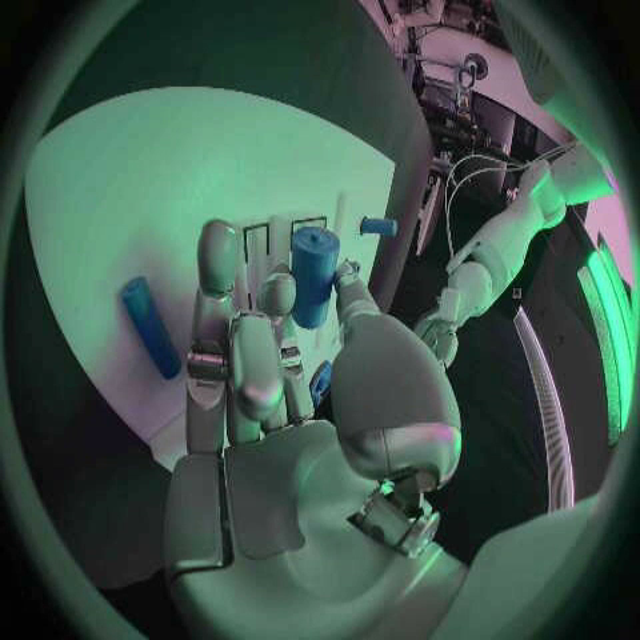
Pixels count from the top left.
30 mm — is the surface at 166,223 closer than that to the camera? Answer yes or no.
No
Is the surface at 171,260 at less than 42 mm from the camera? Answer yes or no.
No
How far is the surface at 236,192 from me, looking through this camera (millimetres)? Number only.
92
